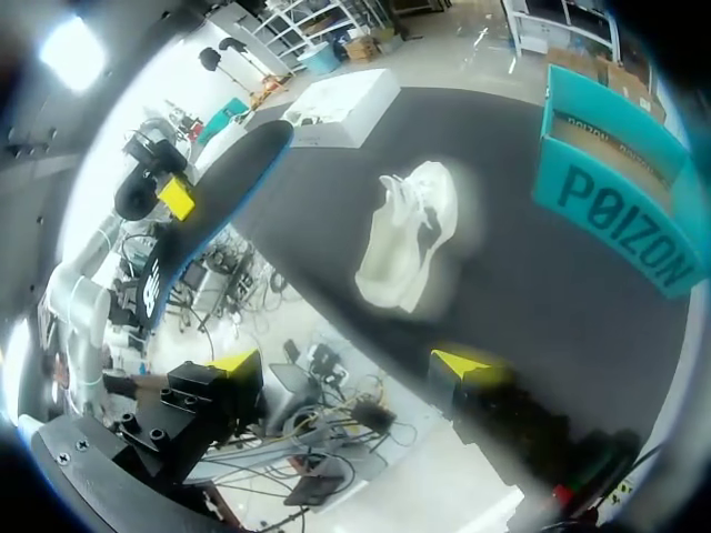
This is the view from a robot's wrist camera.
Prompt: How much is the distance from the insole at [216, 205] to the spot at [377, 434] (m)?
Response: approximately 1.119m

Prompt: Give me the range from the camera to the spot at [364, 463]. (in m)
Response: approximately 0.734m

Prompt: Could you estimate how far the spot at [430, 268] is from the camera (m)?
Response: approximately 0.388m

